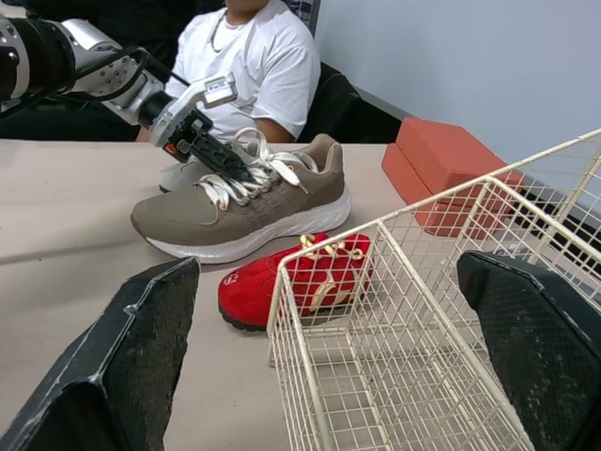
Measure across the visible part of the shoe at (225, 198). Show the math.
True size ≈ 22.8 cm
Opposite edges: (135, 228), (342, 161)
Size in pixels = √((342 - 135)² + (228 - 161)²) = 218 px
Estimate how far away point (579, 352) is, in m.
0.060
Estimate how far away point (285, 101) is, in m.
0.855
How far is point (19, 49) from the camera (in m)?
0.268
